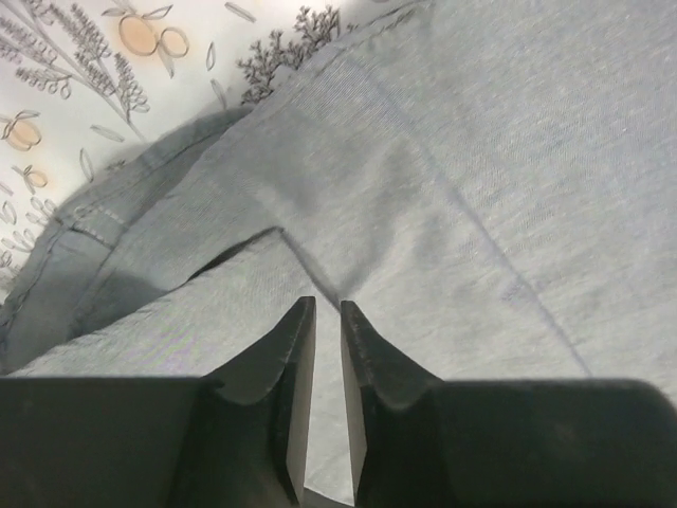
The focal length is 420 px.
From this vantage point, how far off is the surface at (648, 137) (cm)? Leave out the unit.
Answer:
14.5
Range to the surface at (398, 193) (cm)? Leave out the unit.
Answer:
16.5
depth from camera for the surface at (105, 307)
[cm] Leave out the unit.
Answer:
19.3
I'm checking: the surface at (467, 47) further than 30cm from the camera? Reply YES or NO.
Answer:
NO
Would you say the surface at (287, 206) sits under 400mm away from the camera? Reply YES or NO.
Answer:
YES
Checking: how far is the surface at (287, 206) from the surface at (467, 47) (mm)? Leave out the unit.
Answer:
86
